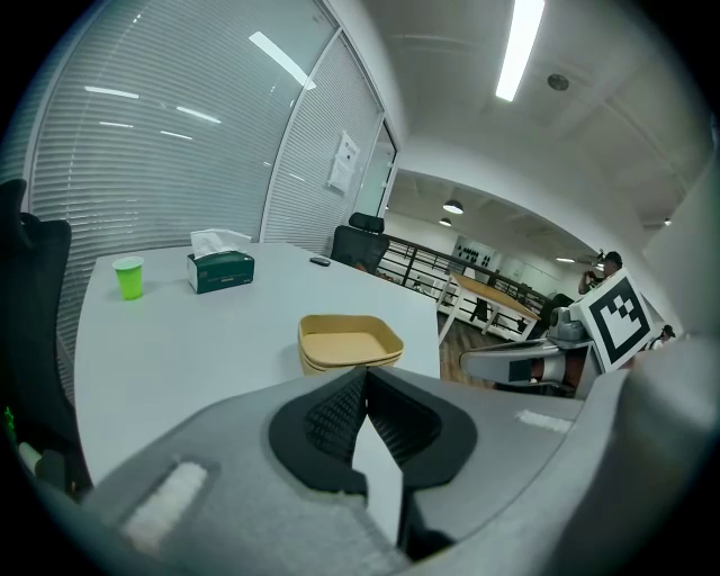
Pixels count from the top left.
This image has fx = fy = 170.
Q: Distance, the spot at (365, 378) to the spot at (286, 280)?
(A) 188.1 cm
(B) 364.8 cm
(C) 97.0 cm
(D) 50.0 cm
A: D
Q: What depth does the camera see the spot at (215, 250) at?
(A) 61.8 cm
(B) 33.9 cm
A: B
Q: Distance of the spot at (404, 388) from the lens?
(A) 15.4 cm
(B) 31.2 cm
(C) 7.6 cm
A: C
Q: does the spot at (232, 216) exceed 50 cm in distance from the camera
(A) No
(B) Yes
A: B
